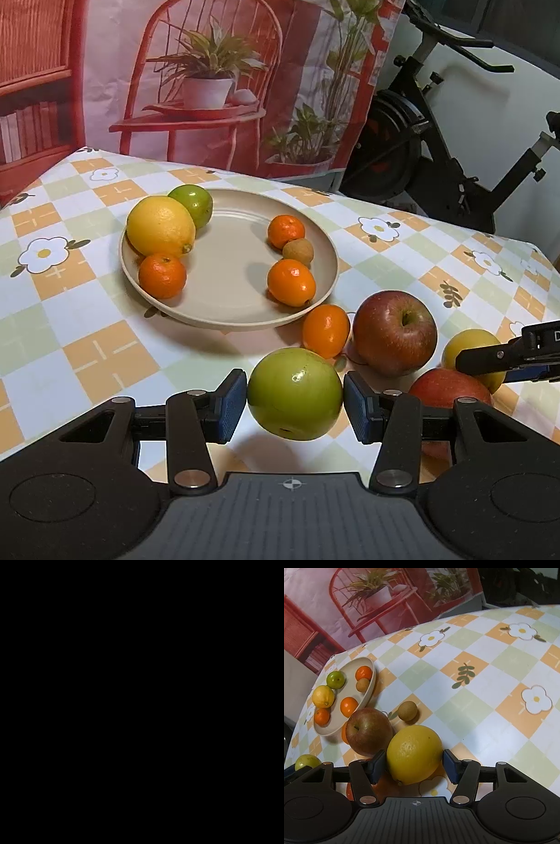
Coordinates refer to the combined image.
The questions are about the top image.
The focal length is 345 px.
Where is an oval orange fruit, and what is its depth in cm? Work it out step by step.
Location: (326, 331)
Opposite edges: (304, 319), (346, 340)
Apparent size = √((346 - 304)² + (340 - 319)²) = 47 px
Actual size ≈ 3.5 cm
Depth = focal length × actual size / apparent size = 345 × 3.5 / 47 = 25.7 cm
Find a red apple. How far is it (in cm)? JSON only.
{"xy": [394, 332], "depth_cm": 23.0}
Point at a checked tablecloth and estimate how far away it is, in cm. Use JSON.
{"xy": [47, 354], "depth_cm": 20.1}
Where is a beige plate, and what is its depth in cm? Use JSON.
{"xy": [231, 308], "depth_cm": 27.5}
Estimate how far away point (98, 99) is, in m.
0.546
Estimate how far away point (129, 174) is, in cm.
40.6
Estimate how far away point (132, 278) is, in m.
0.238
